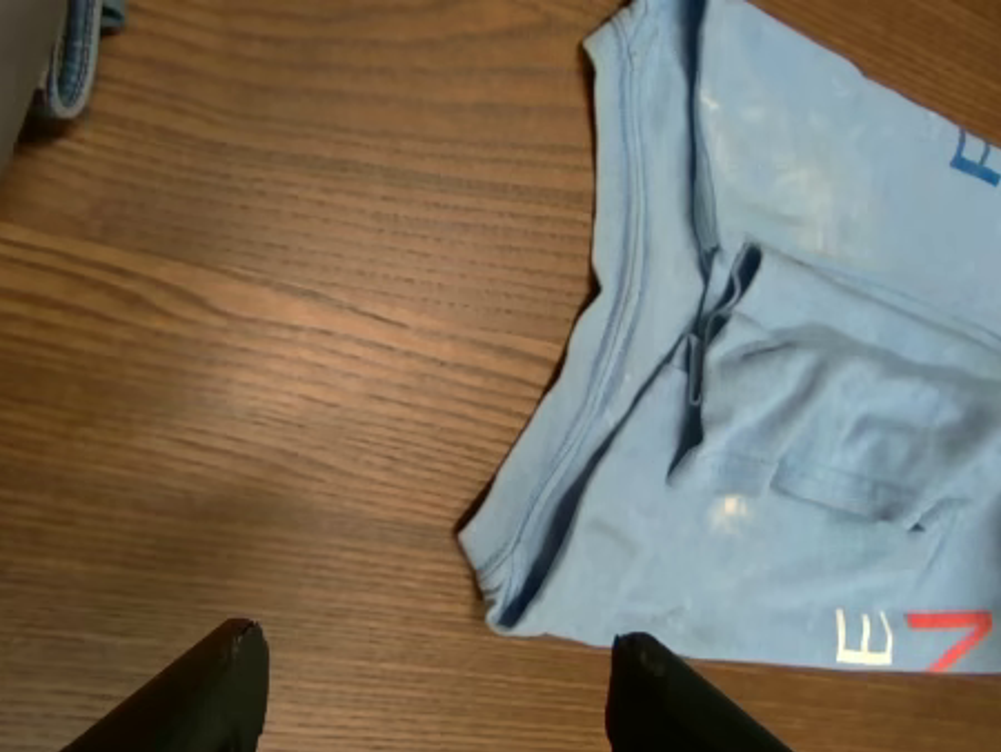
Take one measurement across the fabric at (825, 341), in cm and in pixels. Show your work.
Actual size: about 26.0 cm
Edges: (800, 663), (848, 64)
Size in the image = sqrt((848 - 800)^2 + (663 - 64)^2) = 601 px
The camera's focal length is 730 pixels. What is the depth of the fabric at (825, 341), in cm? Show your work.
Distance from the camera = focal length * actual size / size in the image = 730 * 26.0 / 601 = 31.6 cm
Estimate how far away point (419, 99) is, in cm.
25.2
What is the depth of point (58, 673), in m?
0.22
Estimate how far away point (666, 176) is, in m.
0.28
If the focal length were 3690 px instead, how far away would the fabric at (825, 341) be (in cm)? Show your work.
Distance from the camera = focal length * actual size / size in the image = 3690 * 26.0 / 601 = 159.6 cm
